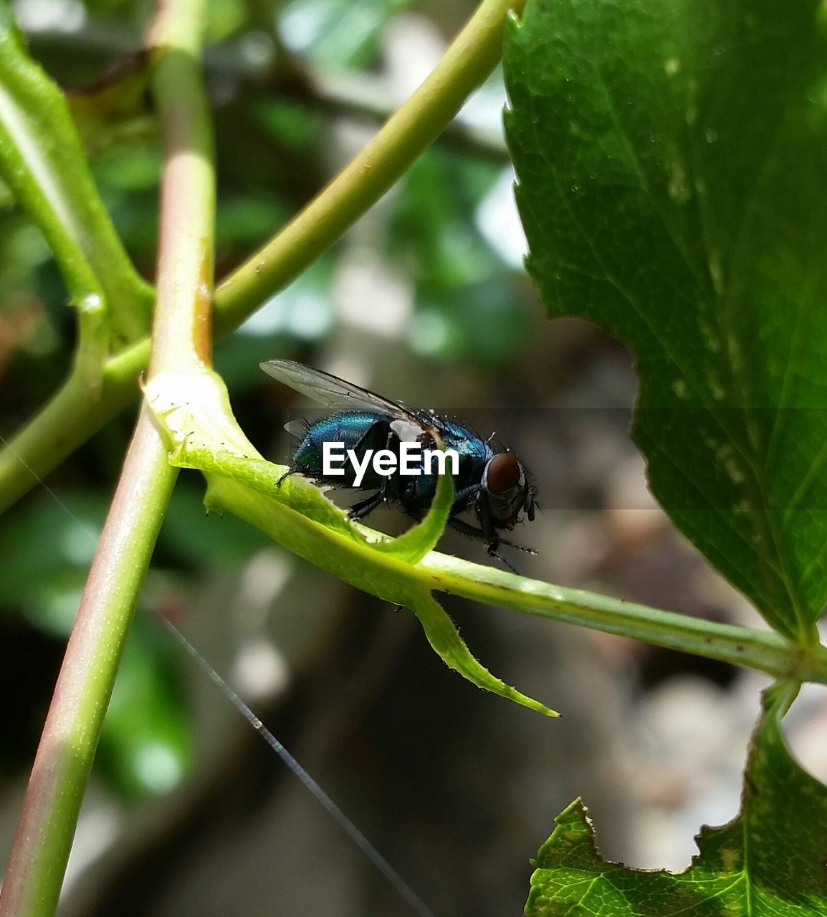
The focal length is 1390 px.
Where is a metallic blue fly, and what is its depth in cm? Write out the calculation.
Position in the image: (390, 428)
Opposite edges: (261, 367), (534, 516)
Apparent span = sqrt((534 - 261)^2 + (516 - 367)^2) = 311 px
Actual span ≈ 1.1 cm
Depth = focal length * actual span / apparent span = 1390 * 1.1 / 311 = 4.9 cm
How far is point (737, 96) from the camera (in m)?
0.04
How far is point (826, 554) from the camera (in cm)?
4.2
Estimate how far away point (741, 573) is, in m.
0.04
